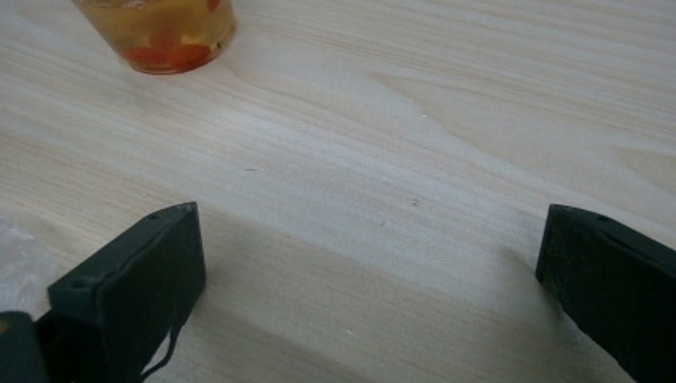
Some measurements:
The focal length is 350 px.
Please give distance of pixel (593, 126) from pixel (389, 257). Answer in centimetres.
8.8cm.
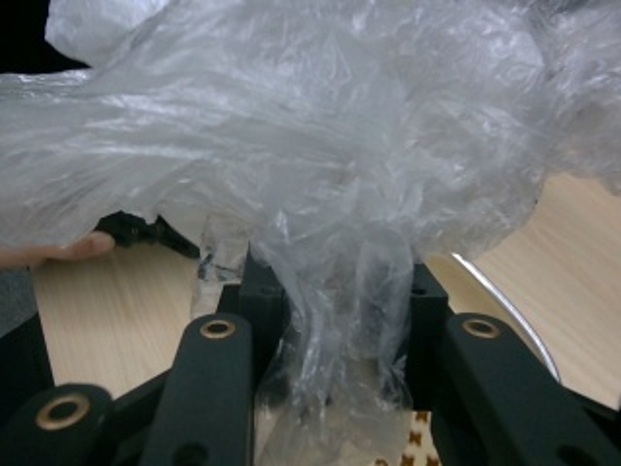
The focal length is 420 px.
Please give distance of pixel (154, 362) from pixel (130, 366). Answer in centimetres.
1.8cm.
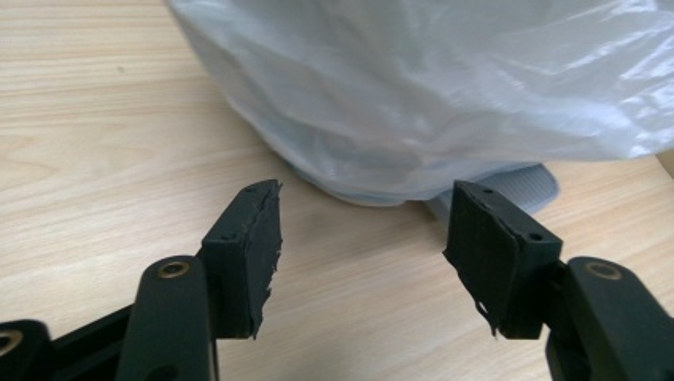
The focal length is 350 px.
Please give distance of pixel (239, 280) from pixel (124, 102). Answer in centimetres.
16.3cm.
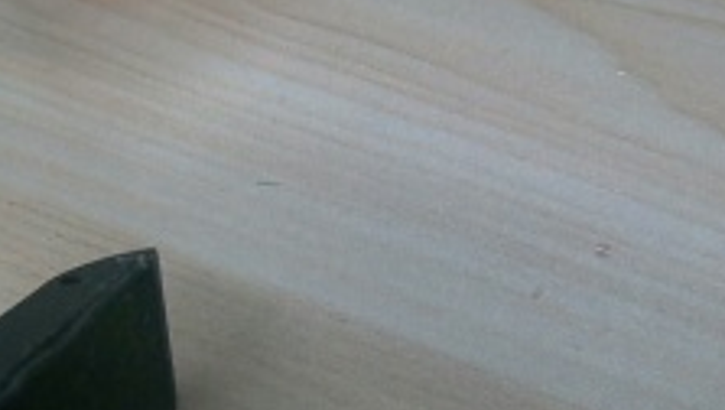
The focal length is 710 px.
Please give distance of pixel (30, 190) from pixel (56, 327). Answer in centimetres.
6.0cm.
